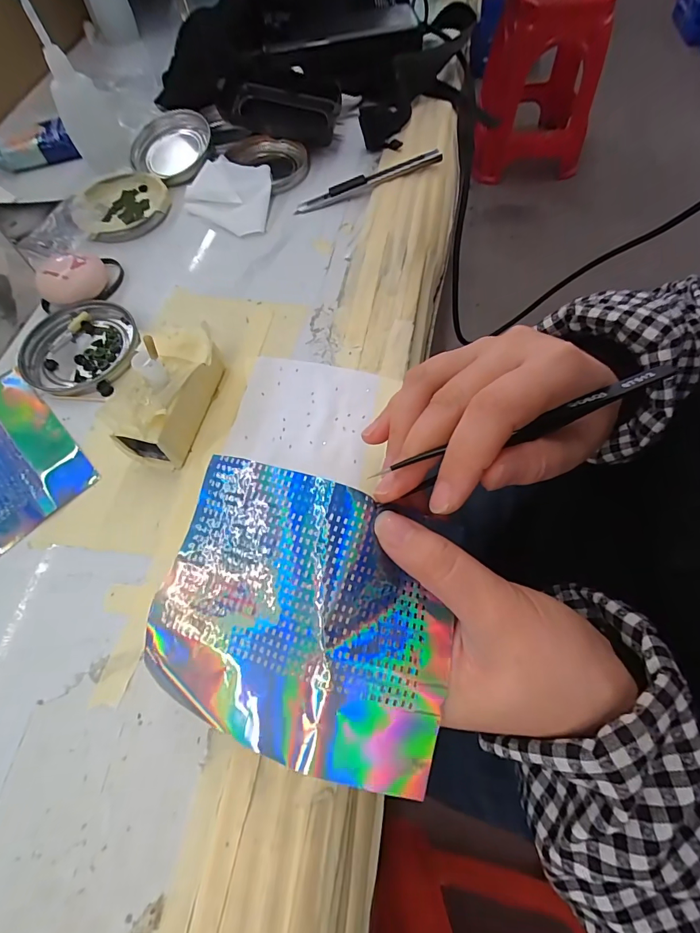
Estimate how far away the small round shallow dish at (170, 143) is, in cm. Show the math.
Opposite edges: (131, 147), (209, 147)
Real size: about 7.3 cm
Apparent size = 209 - 131 = 78 px
Focal length: about 400 px
Depth = focal length * real size / apparent size = 400 * 7.3 / 78 = 37.4 cm
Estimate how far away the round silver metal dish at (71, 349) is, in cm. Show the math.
Opposite edges: (20, 349), (137, 349)
Real size: about 8.3 cm
Apparent size = 137 - 20 = 117 px
Depth = focal length * real size / apparent size = 400 * 8.3 / 117 = 28.4 cm
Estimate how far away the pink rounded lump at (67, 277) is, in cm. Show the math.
Opposite edges: (35, 280), (109, 280)
Real size: about 5.5 cm
Apparent size = 109 - 35 = 74 px
Depth = focal length * real size / apparent size = 400 * 5.5 / 74 = 29.7 cm
